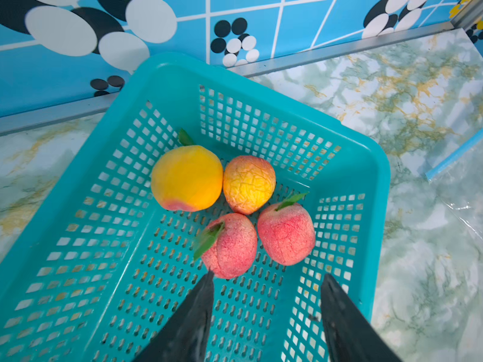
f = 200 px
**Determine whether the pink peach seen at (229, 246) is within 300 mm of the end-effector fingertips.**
Yep.

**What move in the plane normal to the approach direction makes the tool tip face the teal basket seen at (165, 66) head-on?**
98 mm left / 84 mm up.

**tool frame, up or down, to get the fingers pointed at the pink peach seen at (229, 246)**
Down.

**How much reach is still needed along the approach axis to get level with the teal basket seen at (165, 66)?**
~161 mm.

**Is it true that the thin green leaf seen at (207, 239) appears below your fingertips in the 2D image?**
Nope.

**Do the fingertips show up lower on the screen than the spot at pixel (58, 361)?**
Nope.

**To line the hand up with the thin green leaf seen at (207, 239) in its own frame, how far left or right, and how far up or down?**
56 mm left / 61 mm down.

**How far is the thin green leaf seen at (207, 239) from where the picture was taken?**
~202 mm.

